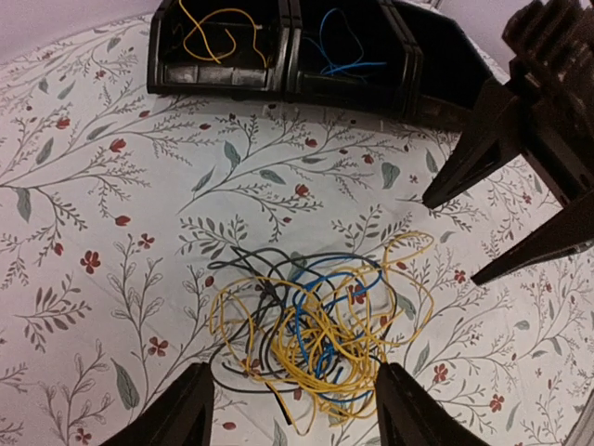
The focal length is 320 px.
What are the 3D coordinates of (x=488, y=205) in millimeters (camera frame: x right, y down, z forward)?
(212, -14, 301)

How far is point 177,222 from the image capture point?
22.4 cm

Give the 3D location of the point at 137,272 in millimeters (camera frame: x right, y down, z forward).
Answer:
(-109, 38, 201)

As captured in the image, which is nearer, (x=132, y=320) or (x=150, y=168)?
(x=132, y=320)

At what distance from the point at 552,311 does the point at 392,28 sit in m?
0.352

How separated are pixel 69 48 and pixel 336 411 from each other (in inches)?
18.59

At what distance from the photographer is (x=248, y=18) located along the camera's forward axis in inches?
13.31

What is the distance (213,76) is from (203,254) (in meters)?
0.150

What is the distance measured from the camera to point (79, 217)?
20.7 centimetres

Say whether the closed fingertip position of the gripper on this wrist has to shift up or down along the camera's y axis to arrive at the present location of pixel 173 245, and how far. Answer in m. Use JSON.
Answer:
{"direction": "up", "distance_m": 0.033}

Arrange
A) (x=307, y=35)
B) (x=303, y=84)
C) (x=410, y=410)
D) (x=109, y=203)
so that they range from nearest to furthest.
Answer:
1. (x=410, y=410)
2. (x=109, y=203)
3. (x=303, y=84)
4. (x=307, y=35)

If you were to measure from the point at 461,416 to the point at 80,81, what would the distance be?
48.3 centimetres

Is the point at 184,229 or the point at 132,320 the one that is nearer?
the point at 132,320

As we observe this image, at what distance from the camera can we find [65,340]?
16.7cm

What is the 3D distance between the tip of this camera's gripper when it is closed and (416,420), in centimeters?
4.2

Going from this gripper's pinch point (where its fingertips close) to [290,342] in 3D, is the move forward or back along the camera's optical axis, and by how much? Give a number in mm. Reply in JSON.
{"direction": "forward", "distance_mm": 108}

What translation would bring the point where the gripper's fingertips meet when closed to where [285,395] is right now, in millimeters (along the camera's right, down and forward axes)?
(-6, 64, 92)

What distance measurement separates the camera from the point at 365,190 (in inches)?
10.69

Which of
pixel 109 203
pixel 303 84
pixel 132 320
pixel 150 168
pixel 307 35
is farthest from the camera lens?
pixel 307 35

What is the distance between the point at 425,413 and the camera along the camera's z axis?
0.205ft

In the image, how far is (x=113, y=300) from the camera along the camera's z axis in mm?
188

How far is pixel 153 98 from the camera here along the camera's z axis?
0.891 feet

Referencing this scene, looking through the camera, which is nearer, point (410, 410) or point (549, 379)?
point (410, 410)

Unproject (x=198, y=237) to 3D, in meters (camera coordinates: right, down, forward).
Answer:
(-0.070, 0.013, 0.222)

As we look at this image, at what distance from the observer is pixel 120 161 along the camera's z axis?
0.235m

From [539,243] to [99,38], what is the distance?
0.468 m

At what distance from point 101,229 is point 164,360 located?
0.108 m
